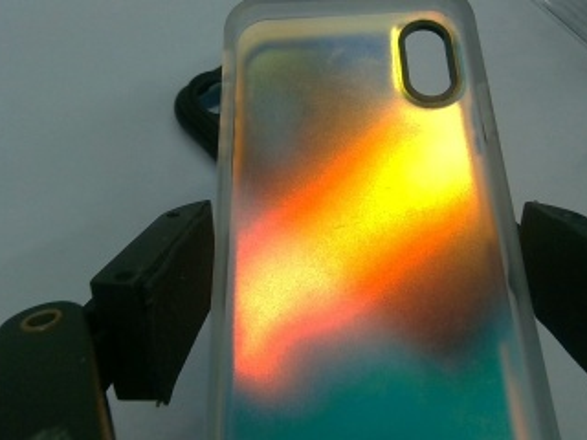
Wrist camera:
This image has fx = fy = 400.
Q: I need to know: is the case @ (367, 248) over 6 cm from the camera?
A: yes
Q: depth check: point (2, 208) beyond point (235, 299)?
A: yes
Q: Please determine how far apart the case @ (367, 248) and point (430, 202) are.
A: The distance is about 1.8 cm.
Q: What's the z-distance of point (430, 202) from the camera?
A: Close to 8.7 cm.
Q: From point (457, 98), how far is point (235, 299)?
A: My estimate is 7.0 cm.
